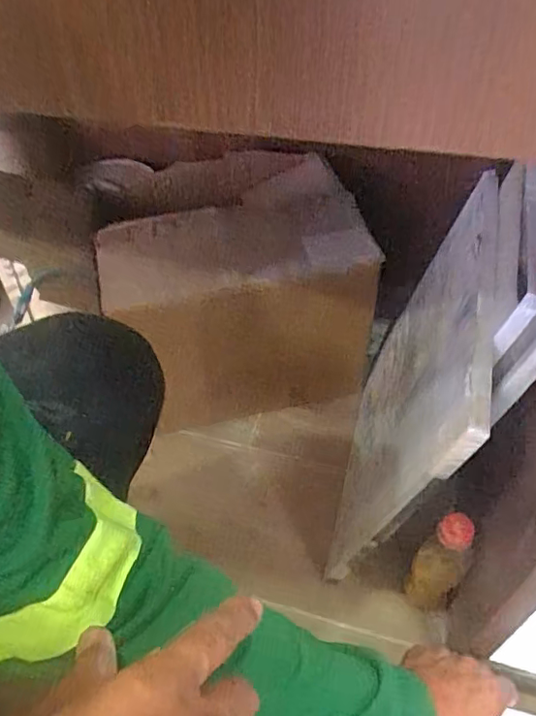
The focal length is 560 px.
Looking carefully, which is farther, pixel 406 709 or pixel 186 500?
pixel 186 500

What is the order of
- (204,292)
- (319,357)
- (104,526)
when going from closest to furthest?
(104,526)
(204,292)
(319,357)

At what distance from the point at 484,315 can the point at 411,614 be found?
1.246ft

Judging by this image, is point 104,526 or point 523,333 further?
point 523,333

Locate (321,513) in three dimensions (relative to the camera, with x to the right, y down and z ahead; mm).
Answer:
(68, 198, 709)

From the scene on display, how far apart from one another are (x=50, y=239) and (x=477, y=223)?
1.649ft

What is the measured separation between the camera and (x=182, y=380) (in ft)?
2.444

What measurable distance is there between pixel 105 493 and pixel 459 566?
371 mm

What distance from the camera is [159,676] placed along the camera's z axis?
217 mm

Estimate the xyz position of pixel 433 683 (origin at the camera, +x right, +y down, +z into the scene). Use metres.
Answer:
(0.138, 0.272, 0.466)

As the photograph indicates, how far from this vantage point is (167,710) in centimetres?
20.6

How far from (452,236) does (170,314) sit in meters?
0.338

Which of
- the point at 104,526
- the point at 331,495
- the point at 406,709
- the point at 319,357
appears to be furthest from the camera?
the point at 319,357

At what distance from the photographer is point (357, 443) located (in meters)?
0.738

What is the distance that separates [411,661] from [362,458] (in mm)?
255

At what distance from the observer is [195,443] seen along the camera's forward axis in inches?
31.66

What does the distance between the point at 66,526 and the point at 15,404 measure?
0.231 ft

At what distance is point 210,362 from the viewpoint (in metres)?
0.749

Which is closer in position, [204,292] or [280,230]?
[204,292]

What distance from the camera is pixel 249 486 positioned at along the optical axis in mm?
748

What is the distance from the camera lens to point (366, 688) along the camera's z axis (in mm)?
406

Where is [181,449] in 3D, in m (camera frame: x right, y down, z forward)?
(-0.124, 0.131, 0.797)

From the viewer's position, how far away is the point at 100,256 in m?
0.685
